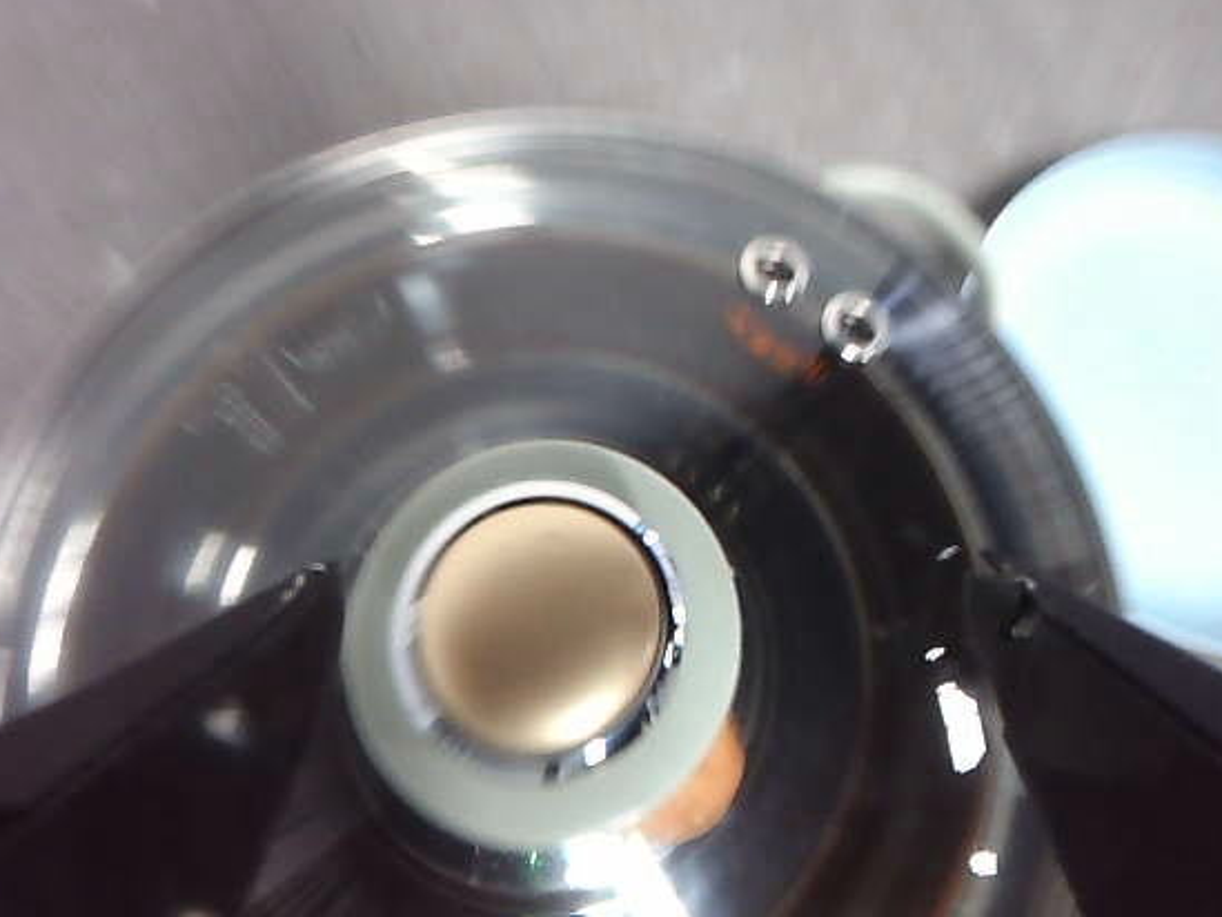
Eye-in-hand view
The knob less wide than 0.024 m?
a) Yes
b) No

b) No

